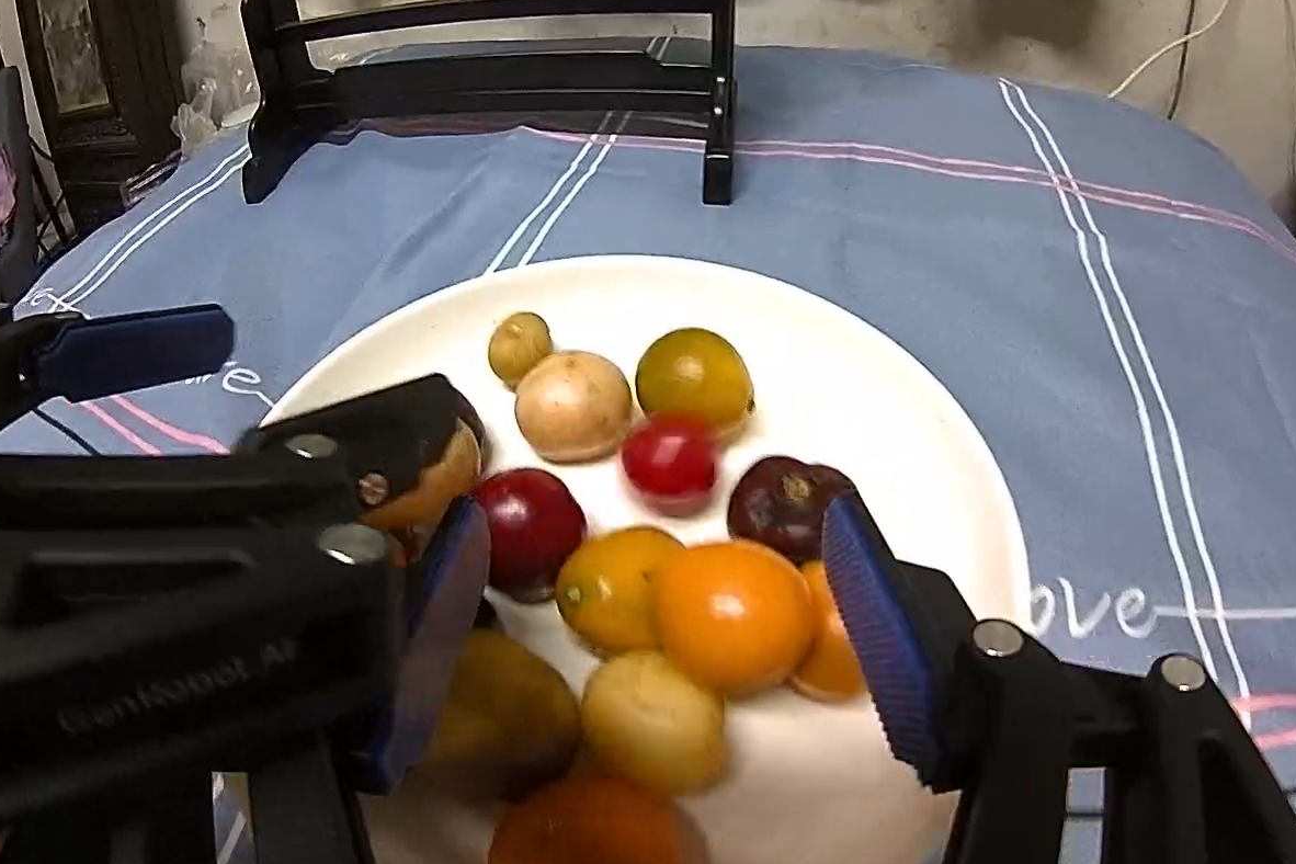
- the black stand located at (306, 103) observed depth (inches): 18.0
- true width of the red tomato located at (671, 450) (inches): 1.1
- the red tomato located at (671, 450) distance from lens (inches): 8.0
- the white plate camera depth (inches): 5.3
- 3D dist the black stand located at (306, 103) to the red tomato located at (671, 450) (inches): 17.2
